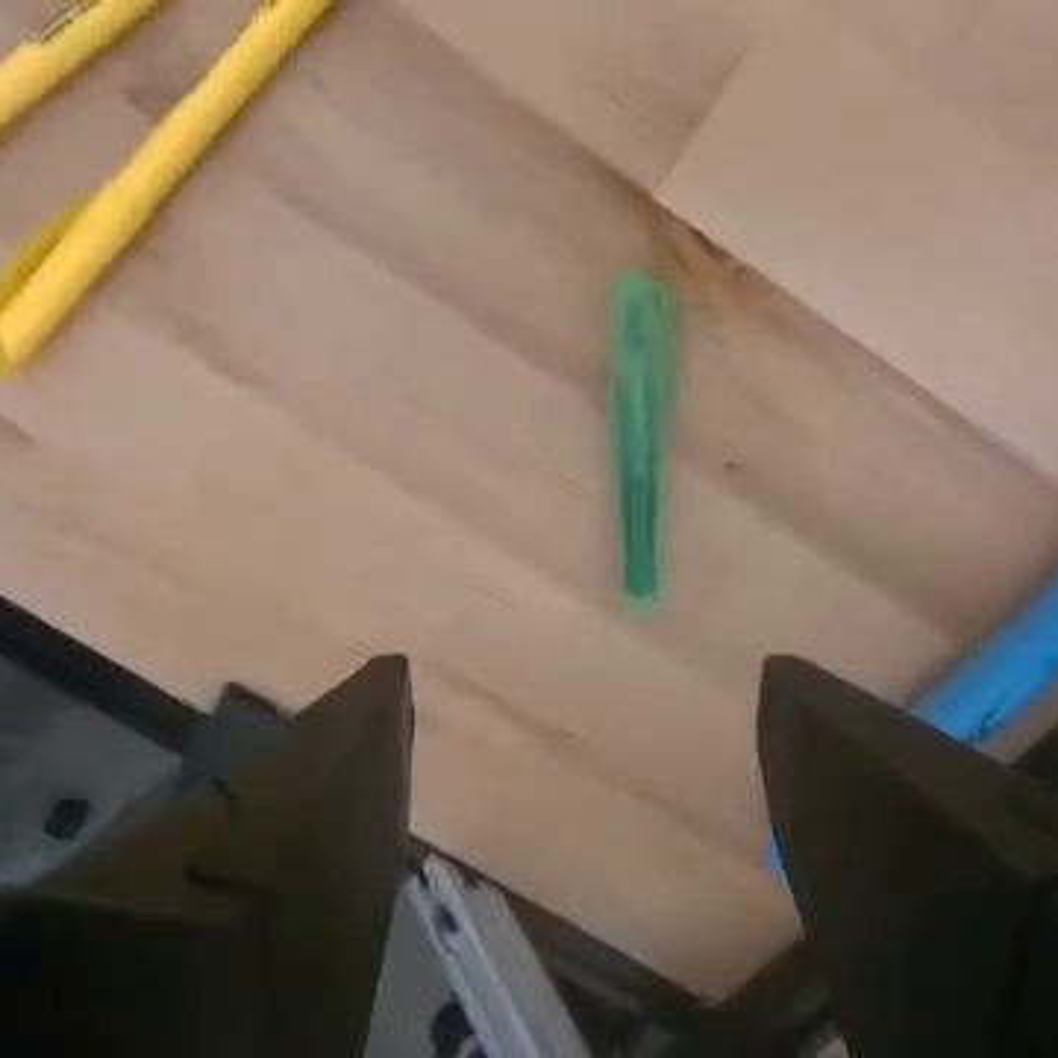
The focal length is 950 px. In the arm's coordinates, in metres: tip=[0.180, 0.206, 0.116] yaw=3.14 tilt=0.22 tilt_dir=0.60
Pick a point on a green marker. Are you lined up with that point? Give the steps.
Green marker: at (642, 436)
Going straight down, the gripper lands at: (647, 370)
Error right in the image: about 0.000 m
Error up in the image: about -0.016 m
Image right, in the arm's axes = (cos(yaw), sin(yaw)) = (cos(3.14), sin(3.14)) = (-1.000, 0.002)
Image up, in the arm's axes = (-sin(yaw), cos(yaw)) = (-0.002, -1.000)
Move = error right * image right + error up * image up = 0.000 * (-1.000, 0.002) + (-0.016) * (-0.002, -1.000) = (0.000, 0.016) m
Goal = tip + move = (0.180, 0.206) + (0.000, 0.016) = (0.180, 0.222) m
Distance to move = sqrt(0.000^2 + 0.016^2) = 0.016 m
Lined up (within 0.02 m)? 0.016 < 0.02, so yes
